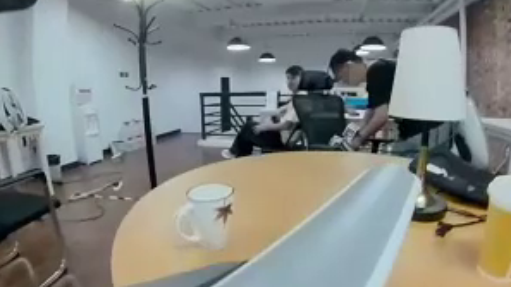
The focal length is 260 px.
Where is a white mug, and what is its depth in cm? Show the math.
Position in the image: (202, 220)
Edges: (179, 209), (230, 219)
Size in pixels = √((230 - 179)² + (219 - 209)²) = 52 px
Physical size ≈ 7.8 cm
Distance from the camera = focal length · physical size / size in pixels = 260 · 7.8 / 52 = 39.0 cm
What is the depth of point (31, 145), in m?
2.14
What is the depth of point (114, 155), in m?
3.60
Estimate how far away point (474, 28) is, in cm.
275.6
